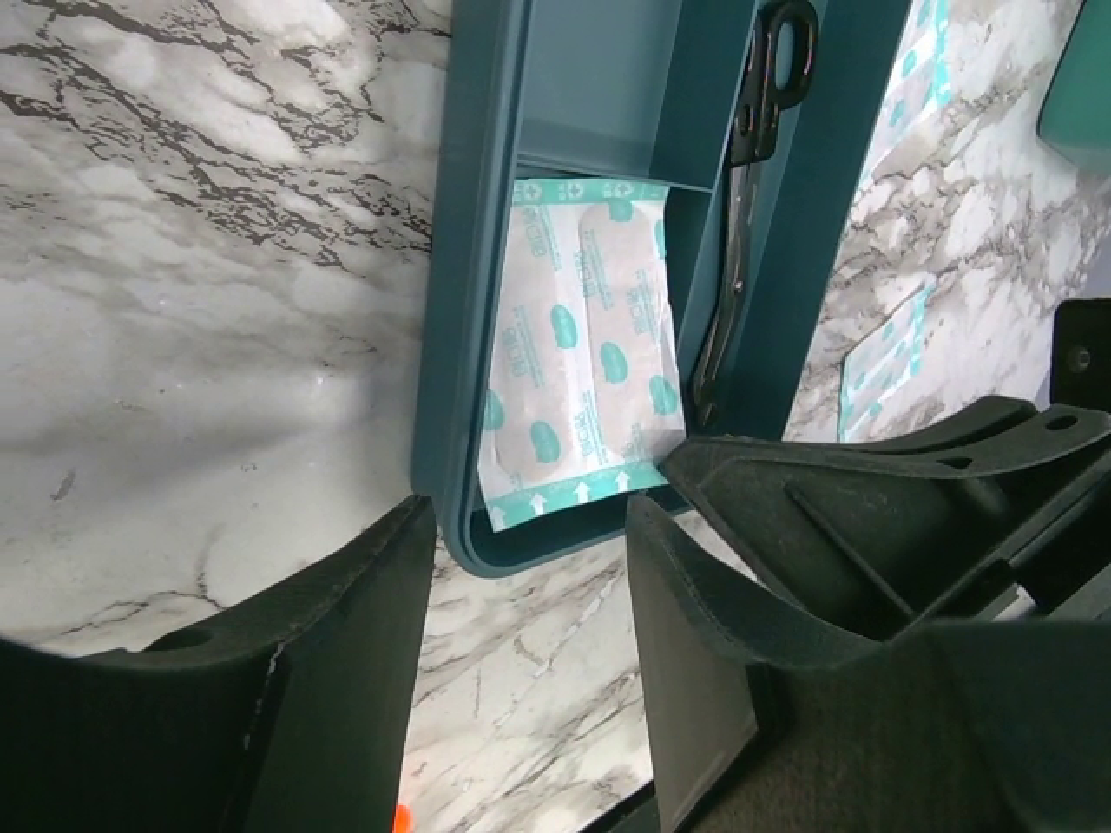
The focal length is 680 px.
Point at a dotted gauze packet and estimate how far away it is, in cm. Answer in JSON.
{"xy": [584, 406], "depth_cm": 18.8}
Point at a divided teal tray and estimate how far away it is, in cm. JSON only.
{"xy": [565, 87], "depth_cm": 17.3}
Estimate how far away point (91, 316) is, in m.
0.125
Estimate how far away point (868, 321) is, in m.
0.355
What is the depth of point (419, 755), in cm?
24.1
